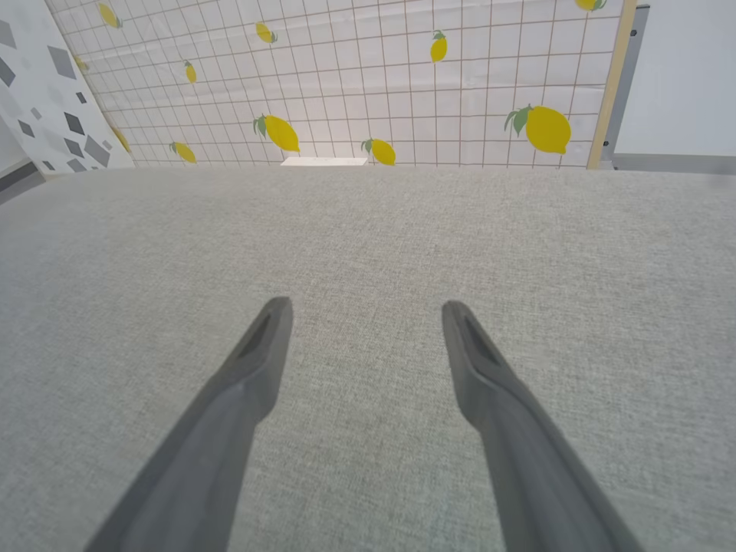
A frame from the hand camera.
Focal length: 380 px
I'd like to know how much farther the surface at (252,493) is than the surface at (280,326) from where the camera is.
=> Around 32 mm
I'd like to know how much farther the surface at (1,263) is than the surface at (721,258) from where the camera is.
=> Around 96 mm
I'd like to know how much farther the surface at (228,235) is than the surface at (676,369) from where the camera is.
=> Around 115 mm
From this vantage point, how far off is the surface at (198,47)?
=> Around 790 mm
How distant is the surface at (721,258) from the surface at (252,493)?
=> Around 239 mm
How distant is the surface at (198,47) from the surface at (1,263)?
=> Around 703 mm
